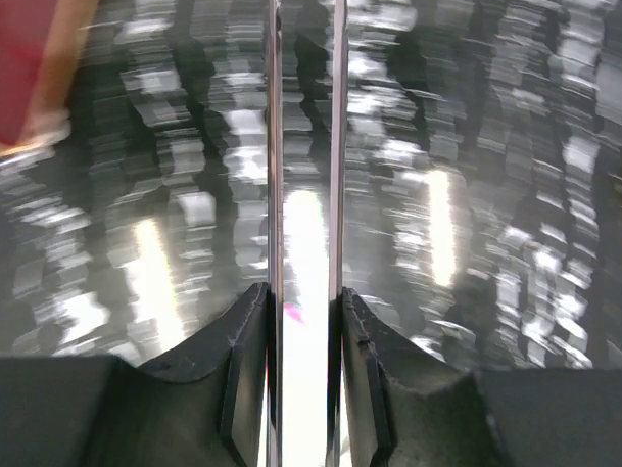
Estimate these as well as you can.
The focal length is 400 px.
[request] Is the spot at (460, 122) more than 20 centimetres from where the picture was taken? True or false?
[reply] true
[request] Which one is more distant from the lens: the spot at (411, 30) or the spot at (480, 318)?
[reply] the spot at (480, 318)
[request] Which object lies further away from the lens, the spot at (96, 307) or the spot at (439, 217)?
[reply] the spot at (439, 217)
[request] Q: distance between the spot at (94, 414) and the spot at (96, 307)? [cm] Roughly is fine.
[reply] 34 centimetres
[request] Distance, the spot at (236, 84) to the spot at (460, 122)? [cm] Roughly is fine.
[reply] 20 centimetres
